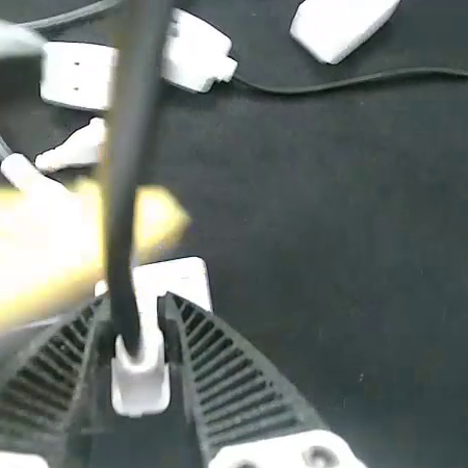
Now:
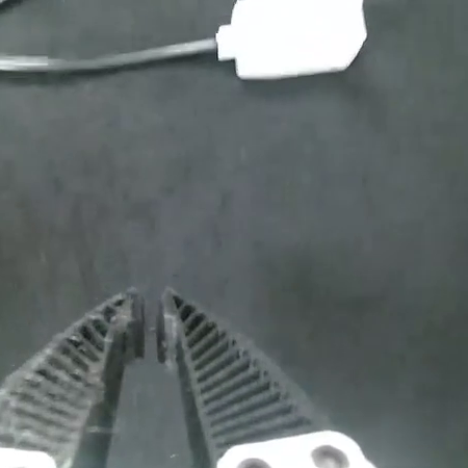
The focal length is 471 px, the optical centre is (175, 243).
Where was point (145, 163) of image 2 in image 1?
[389, 259]
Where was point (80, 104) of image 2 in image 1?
[348, 191]
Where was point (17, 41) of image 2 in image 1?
[312, 124]
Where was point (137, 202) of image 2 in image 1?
[373, 288]
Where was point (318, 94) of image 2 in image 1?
out of view
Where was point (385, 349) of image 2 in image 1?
out of view
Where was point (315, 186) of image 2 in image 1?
out of view
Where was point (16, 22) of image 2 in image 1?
[316, 110]
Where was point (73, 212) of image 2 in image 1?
[314, 275]
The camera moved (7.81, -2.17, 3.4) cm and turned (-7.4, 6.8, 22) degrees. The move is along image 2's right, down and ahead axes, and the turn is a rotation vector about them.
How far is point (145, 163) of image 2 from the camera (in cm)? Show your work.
Match in image 1: (389, 259)
Lens distortion: small
Without the rotation = (389, 259) rotated by (7.4, -6.8, -22) degrees = (308, 131)
Disparity in x = 308 - 145 = 163 px
Pixels from centre = 308 - 175 = 133 px
Depth = (focal length * move right - pixels from centre * move ahead) / disparity = (471 * 7.81 - 133 * 3.4) / 163 = (3678.51 - 452.2) / 163 = 3226.31 / 163 = 19.8 cm
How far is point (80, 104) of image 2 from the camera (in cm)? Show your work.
Match in image 1: (348, 191)
Lens distortion: small
Without the rotation = (348, 191) rotated by (7.4, -6.8, -22) degrees = (249, 81)
Disparity in x = 249 - 80 = 169 px
Pixels from centre = 249 - 175 = 74 px
Depth = (focal length * move right - pixels from centre * move ahead) / disparity = (471 * 7.81 - 74 * 3.4) / 169 = (3678.51 - 251.6) / 169 = 3426.91 / 169 = 20.3 cm
